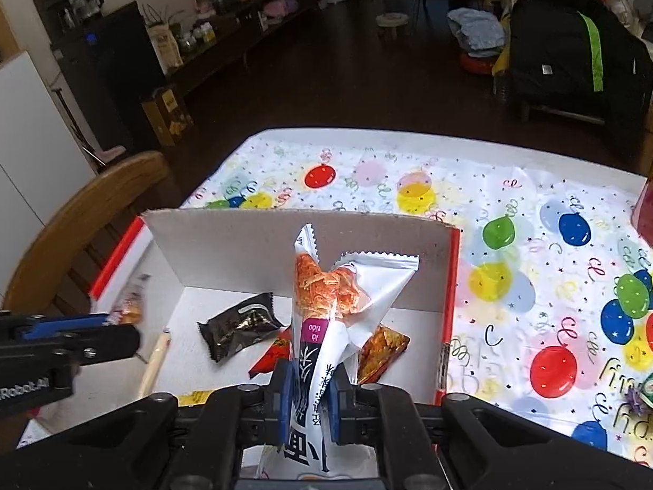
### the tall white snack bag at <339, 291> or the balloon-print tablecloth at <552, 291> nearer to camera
the tall white snack bag

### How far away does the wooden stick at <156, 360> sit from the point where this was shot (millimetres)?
356 mm

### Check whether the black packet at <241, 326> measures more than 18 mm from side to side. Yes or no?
yes

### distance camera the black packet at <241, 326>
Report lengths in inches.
13 in

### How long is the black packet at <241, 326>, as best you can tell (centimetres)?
7 cm

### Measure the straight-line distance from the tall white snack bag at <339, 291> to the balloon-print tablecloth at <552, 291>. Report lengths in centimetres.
29 cm

